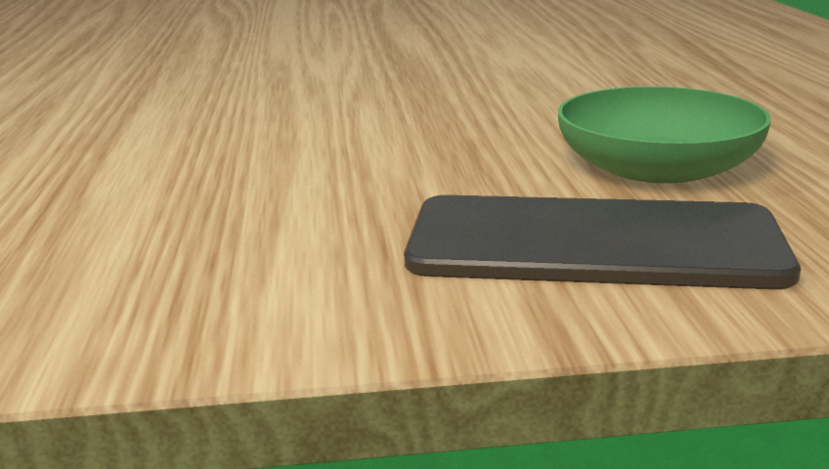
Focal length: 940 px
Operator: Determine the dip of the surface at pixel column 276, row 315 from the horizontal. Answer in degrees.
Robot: 0 degrees
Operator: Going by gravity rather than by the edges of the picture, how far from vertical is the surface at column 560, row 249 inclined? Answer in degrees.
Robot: 90 degrees
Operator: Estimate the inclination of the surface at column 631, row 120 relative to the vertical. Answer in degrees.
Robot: 45 degrees
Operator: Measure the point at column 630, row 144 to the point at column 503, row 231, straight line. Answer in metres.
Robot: 0.089 metres
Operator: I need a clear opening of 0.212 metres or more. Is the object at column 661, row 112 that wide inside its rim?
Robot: No
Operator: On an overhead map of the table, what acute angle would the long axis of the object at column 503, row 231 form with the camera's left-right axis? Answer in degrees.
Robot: 8 degrees
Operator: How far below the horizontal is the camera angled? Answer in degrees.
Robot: 23 degrees
